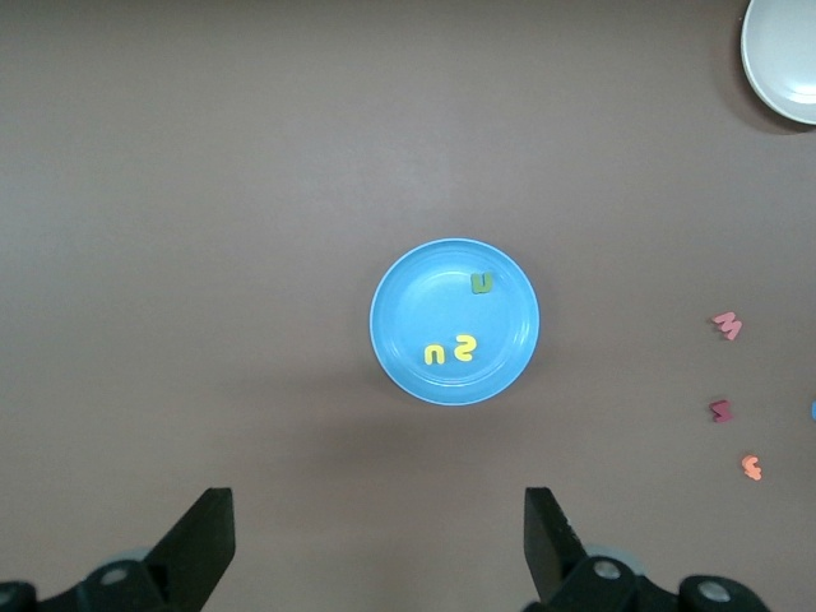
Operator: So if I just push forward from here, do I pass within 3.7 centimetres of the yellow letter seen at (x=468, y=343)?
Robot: no
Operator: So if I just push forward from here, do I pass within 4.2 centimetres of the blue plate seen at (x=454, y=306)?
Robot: no
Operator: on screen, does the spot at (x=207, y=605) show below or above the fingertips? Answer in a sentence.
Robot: In the picture, the spot at (x=207, y=605) is below the fingertips.
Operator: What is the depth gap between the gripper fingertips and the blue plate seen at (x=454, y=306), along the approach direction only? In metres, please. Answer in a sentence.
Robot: The blue plate seen at (x=454, y=306) lies ahead of the gripper tips, along the gripper axis, by 0.433 metres.
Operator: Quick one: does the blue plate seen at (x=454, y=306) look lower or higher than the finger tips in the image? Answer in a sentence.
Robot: In the image, the blue plate seen at (x=454, y=306) appears higher than the finger tips.
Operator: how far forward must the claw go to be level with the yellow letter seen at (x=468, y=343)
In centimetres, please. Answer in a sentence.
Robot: The along-axis distance from the fingertips to the yellow letter seen at (x=468, y=343) works out to 43.1 centimetres.
